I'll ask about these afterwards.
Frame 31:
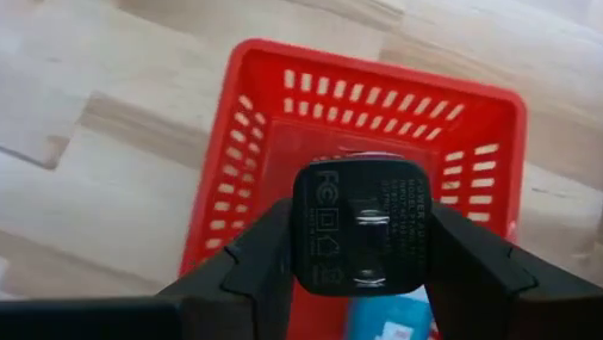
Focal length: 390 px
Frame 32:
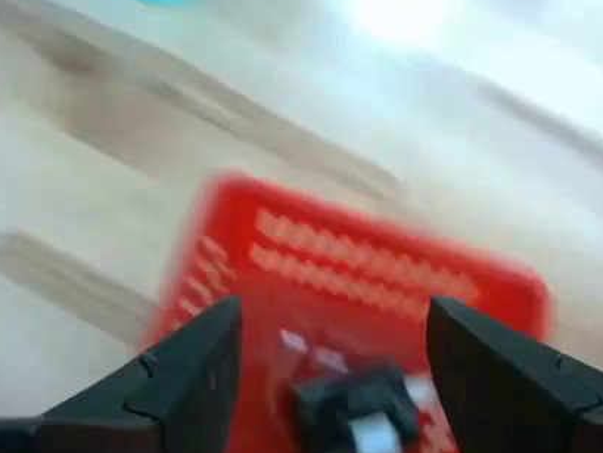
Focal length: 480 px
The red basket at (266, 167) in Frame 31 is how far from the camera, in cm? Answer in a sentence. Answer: That's 19.3 cm.
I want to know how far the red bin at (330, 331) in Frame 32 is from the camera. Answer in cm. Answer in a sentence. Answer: It's 19.5 cm away.
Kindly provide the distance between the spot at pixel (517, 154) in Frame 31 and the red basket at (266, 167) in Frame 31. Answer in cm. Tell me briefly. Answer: Just about 11.2 cm.
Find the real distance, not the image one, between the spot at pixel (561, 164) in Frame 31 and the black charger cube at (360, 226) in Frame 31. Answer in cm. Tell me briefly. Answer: Just about 16.6 cm.
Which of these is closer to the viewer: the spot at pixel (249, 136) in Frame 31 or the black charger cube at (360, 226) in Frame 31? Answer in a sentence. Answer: I'd say the black charger cube at (360, 226) in Frame 31.
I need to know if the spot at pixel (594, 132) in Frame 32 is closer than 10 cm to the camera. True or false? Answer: False.
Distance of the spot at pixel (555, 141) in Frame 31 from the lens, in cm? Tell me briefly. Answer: Somewhere near 19.8 cm.
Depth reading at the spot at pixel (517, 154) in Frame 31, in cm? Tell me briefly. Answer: 14.2 cm.
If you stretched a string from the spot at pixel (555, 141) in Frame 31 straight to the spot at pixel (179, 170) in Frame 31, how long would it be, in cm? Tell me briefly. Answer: Looks like 19.7 cm.
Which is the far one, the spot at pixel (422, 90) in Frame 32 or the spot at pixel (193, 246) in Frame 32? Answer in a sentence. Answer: The spot at pixel (422, 90) in Frame 32 is further.
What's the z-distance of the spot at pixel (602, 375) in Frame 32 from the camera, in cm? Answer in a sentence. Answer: The camera is 6.9 cm from the spot at pixel (602, 375) in Frame 32.
